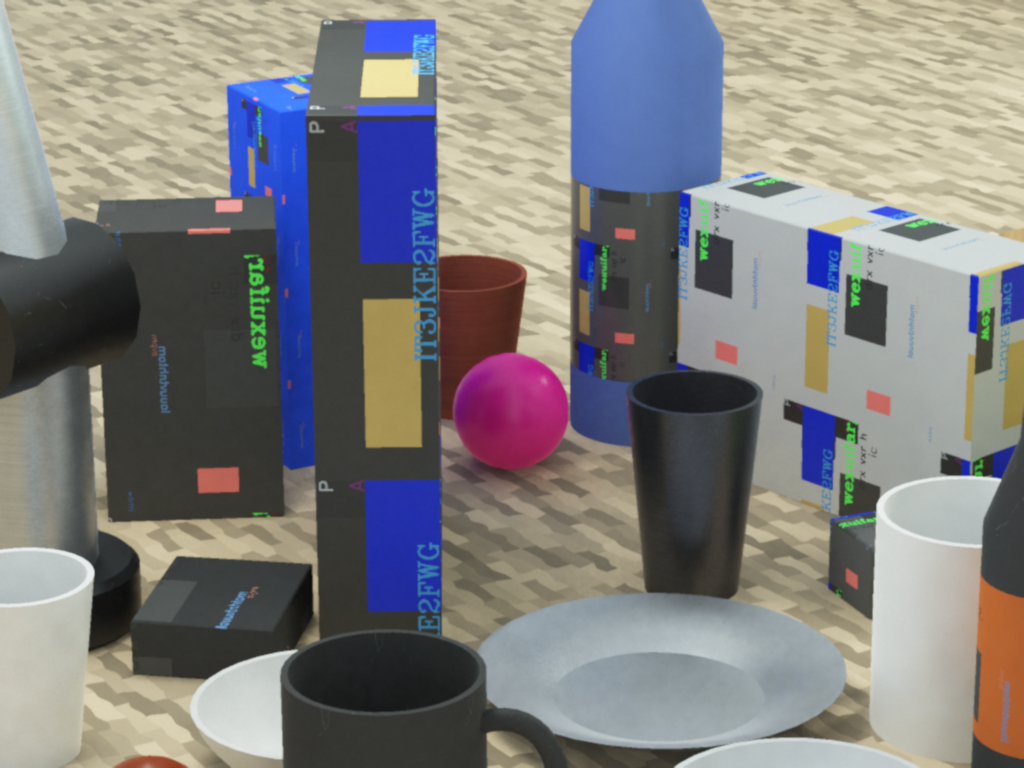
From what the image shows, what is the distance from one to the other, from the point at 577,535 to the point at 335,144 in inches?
13.08

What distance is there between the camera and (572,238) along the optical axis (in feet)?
6.042

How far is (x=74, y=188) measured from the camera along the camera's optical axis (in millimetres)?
2381

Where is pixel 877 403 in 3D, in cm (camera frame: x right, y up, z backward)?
(19.7, -1.1, -170.0)

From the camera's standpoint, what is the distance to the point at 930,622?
143.7cm

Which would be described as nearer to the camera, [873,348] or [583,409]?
[873,348]

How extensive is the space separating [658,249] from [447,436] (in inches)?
6.83

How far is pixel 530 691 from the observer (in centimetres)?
150.8

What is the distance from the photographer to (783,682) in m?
1.518

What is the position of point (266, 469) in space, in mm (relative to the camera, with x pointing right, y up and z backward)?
(-135, -47, -1736)

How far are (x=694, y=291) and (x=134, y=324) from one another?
0.368 metres

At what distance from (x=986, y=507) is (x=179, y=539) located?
461 mm

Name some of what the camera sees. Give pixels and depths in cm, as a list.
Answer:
- box (375, 325): 150.7 cm
- cup (693, 477): 159.6 cm

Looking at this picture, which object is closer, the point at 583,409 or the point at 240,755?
the point at 240,755

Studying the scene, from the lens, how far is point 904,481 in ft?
5.573

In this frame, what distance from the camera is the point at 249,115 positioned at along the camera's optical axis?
1781mm

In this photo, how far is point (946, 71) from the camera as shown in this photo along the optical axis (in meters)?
2.719

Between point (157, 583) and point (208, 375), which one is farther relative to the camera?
point (208, 375)
